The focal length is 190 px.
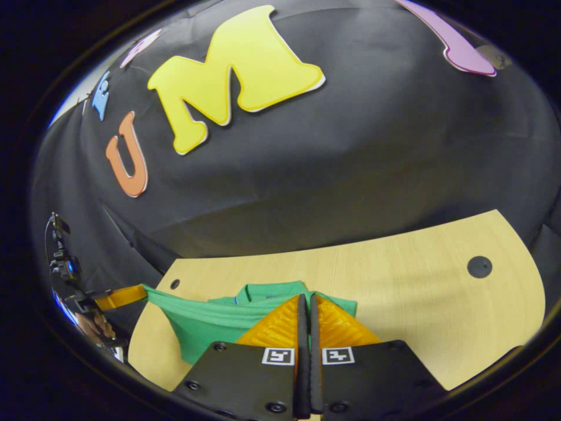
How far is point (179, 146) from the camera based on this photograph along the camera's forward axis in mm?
361

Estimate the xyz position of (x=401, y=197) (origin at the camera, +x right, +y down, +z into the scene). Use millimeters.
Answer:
(223, -30, 294)

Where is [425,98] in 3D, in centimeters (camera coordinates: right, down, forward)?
(20.7, -19.8, 16.4)

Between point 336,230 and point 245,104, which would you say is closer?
point 245,104

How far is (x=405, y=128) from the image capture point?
212mm

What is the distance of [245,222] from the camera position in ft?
1.434

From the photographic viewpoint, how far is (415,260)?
28.1cm

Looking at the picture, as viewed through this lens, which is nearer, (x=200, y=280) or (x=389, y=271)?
(x=389, y=271)

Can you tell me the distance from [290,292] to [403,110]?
43.0cm

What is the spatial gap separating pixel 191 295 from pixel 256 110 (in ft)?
1.854

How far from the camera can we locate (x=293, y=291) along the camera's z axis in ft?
1.158

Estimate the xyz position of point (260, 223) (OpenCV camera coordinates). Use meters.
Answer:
(-0.045, 0.034, 0.428)

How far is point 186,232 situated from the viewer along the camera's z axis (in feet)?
1.773

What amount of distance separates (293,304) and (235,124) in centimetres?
32.1

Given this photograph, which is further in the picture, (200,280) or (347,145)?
(200,280)

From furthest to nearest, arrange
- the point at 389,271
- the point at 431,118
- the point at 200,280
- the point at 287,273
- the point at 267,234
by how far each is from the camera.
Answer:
the point at 200,280, the point at 267,234, the point at 287,273, the point at 389,271, the point at 431,118

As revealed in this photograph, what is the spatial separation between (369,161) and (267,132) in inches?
6.96

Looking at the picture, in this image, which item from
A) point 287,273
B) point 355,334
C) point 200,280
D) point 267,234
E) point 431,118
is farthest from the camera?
point 200,280

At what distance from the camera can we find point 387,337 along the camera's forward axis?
0.187m

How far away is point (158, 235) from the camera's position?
616mm

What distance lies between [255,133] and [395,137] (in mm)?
230

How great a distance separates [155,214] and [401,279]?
2.326 ft

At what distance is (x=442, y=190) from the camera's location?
0.256m
